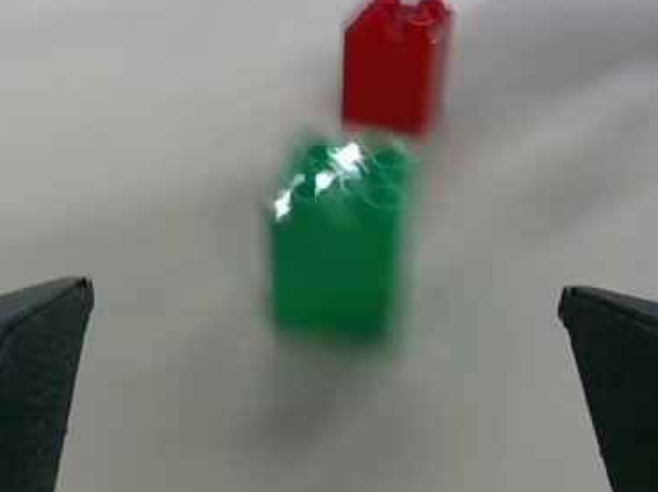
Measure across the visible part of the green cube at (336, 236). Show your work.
Actual size ≈ 3.2 cm
Edge pixels: (268, 229), (401, 243)
Apparent size = √((401 − 268)² + (243 − 229)²) = 134 px
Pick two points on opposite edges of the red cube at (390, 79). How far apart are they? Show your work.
Actual size ≈ 4.9 cm
Edge pixels: (384, 130), (401, 0)
Apparent size = √((401 − 384)² + (130 − 0)²) = 131 px
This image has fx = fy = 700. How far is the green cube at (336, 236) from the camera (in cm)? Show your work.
Depth = focal length × actual size / apparent size = 700 × 3.2 / 134 = 16.7 cm
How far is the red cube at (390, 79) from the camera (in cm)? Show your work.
Depth = focal length × actual size / apparent size = 700 × 4.9 / 131 = 26.2 cm
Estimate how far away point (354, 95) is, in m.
0.27
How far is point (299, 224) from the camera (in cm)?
16.8
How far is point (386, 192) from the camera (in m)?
0.17
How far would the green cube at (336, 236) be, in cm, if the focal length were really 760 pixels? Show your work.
Depth = focal length × actual size / apparent size = 760 × 3.2 / 134 = 18.1 cm
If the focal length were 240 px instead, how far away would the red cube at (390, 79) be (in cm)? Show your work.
Depth = focal length × actual size / apparent size = 240 × 4.9 / 131 = 9.0 cm
